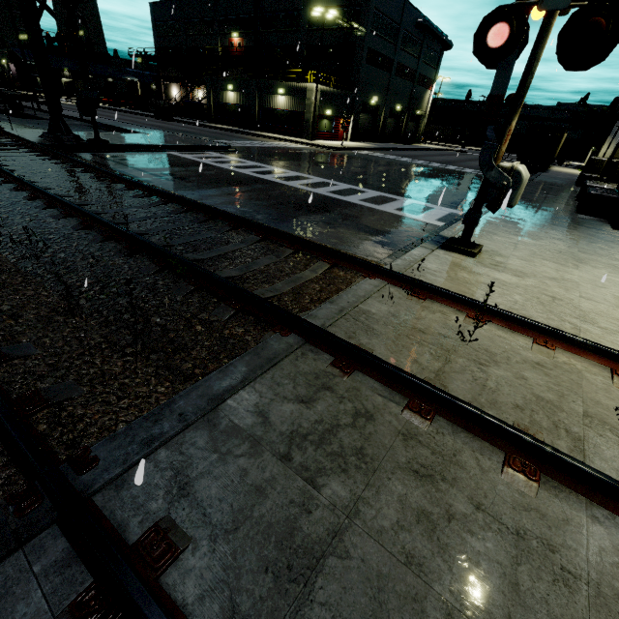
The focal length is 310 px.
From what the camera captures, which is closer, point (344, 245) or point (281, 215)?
point (344, 245)

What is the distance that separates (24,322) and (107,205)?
4.73 meters

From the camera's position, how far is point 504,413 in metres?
2.79

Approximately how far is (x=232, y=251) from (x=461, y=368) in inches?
158

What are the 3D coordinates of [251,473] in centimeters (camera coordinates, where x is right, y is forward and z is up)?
(-39, 209, -110)

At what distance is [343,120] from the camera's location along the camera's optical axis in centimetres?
2931

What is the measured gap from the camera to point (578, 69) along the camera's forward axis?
16.0 ft

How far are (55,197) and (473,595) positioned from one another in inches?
337

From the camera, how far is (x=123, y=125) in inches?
944

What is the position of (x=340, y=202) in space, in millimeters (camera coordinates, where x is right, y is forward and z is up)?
(1064, 10477, 3618)

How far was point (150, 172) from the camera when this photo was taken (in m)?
11.3

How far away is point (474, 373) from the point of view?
321 centimetres

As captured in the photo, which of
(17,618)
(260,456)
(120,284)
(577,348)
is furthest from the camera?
(120,284)

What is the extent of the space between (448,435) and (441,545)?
2.78 ft

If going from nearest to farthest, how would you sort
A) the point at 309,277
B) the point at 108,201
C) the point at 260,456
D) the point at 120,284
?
1. the point at 260,456
2. the point at 120,284
3. the point at 309,277
4. the point at 108,201

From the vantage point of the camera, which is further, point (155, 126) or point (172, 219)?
point (155, 126)

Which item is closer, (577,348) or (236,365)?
(236,365)

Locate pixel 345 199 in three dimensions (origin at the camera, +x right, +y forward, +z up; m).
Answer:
(1.28, 10.95, 3.88)

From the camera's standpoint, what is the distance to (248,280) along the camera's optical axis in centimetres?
461

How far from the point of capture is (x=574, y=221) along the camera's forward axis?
10703 millimetres

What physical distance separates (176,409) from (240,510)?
0.93 metres

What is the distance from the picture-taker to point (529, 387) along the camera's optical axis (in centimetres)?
312

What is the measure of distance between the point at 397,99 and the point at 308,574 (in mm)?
53930
